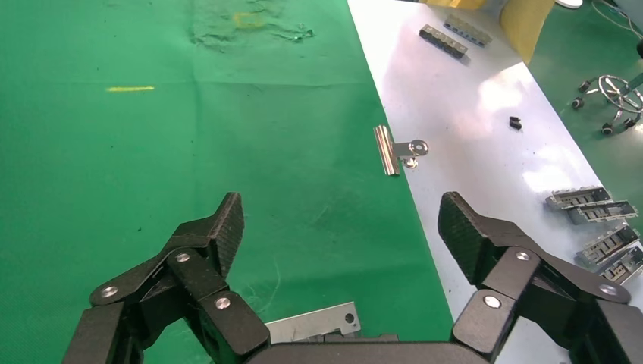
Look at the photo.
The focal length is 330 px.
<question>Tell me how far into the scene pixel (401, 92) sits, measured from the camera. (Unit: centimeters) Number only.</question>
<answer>61.7</answer>
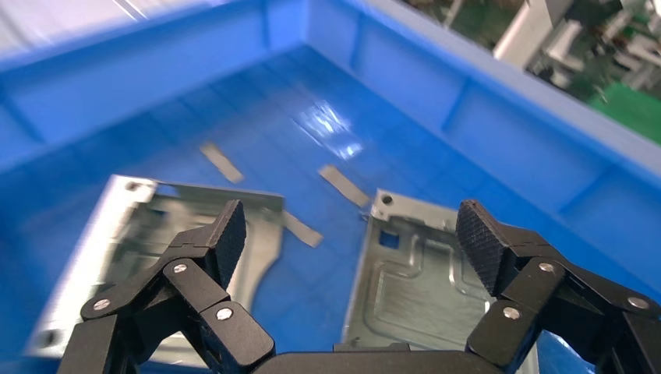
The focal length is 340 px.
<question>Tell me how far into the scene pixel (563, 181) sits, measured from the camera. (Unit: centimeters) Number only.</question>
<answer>26.9</answer>
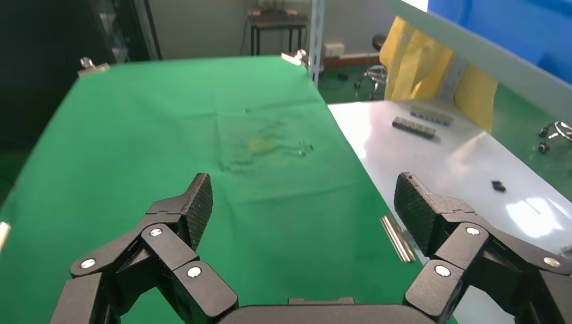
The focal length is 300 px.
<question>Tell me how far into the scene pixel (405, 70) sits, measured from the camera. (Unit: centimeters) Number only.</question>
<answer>86.8</answer>
